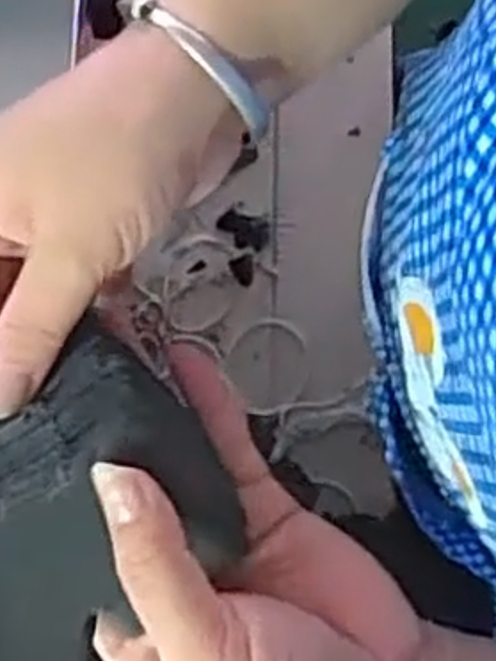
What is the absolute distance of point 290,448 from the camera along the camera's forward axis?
0.607m

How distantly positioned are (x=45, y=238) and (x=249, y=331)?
0.304 meters

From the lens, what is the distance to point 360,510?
60.0 cm

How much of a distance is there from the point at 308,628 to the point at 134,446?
6.9cm

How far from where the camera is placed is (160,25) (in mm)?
321

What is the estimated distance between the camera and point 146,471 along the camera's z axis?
0.317 m

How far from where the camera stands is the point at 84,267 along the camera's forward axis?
0.319 m

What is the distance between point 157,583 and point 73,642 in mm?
40

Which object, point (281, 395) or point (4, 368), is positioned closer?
point (4, 368)

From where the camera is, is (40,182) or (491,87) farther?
(40,182)

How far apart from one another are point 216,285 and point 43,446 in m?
0.305

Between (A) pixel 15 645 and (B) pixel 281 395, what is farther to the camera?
(B) pixel 281 395

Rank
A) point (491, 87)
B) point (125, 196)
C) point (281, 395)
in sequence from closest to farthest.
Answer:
point (491, 87) → point (125, 196) → point (281, 395)

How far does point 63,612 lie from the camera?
0.325 metres

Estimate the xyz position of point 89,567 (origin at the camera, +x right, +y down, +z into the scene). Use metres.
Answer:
(-0.044, 0.065, 0.325)

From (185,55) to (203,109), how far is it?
16mm

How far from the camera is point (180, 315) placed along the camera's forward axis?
622mm

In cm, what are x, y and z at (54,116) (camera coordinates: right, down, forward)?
(-5.5, -6.1, 31.9)

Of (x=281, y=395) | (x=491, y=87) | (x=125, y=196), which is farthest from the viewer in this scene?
(x=281, y=395)

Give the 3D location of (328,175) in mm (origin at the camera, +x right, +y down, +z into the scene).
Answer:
(44, -85, 622)

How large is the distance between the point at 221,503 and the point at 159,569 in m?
0.045

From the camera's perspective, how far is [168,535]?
1.021 ft

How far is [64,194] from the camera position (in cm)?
31.7
